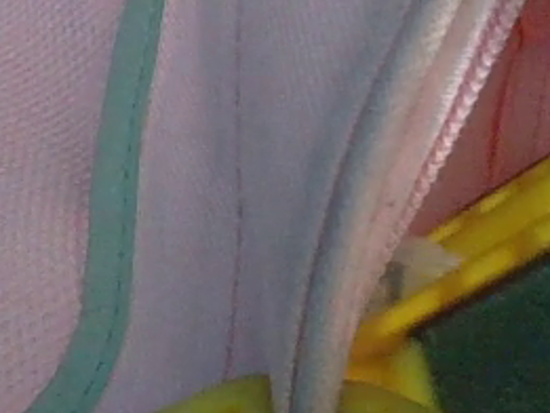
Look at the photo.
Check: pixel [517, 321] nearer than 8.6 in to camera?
yep
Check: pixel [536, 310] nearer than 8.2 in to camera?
yep
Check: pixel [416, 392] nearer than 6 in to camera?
yep
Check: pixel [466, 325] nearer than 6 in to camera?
yep
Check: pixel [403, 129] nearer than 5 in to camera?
yep
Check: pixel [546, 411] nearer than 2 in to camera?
nope
